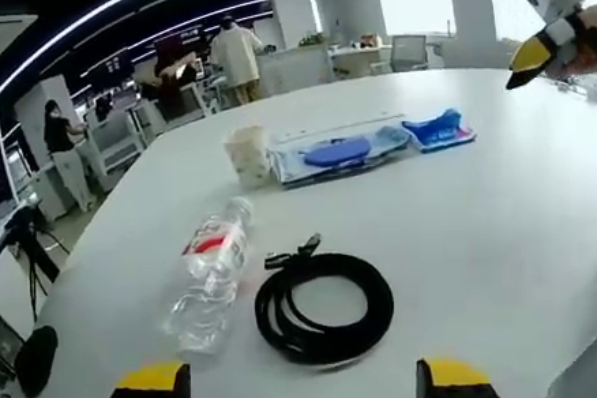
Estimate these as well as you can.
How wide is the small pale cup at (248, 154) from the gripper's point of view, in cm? 5.2 centimeters
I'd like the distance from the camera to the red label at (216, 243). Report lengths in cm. 24.1 centimeters
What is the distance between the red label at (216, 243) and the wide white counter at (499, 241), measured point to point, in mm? 269 millimeters
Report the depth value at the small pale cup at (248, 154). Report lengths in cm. 38.2 centimeters
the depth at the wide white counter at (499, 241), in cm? 23.7 centimeters
